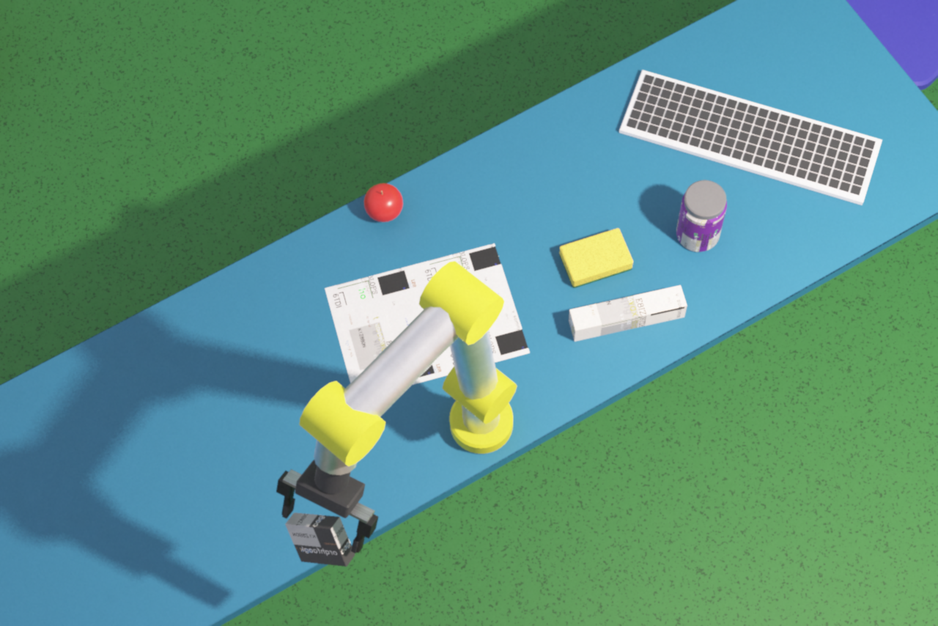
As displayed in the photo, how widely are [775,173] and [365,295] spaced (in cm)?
73.3

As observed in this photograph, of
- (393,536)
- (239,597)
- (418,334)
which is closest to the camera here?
(418,334)

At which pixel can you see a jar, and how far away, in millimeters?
(701, 215), 2689 millimeters

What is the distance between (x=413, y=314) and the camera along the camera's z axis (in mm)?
2771

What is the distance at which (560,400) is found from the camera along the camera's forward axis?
270.1cm

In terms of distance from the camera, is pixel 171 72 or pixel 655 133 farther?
pixel 171 72

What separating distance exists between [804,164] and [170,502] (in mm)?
1206

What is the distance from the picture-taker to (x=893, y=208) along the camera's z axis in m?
2.830

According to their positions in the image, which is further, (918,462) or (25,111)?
(25,111)

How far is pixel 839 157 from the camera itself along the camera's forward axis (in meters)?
2.853

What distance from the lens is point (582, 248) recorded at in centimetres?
278.0

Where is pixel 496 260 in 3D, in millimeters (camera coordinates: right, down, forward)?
(46, -89, 2808)

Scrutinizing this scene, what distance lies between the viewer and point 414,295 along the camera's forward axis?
2786 mm

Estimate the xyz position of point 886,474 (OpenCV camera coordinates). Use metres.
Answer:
(0.843, 0.326, 3.355)

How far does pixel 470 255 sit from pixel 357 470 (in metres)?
0.422

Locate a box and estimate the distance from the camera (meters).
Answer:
(627, 313), 2.711 meters

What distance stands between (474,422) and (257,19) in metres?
1.592

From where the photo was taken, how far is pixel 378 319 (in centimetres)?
276.9

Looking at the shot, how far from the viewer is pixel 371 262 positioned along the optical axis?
2813 millimetres
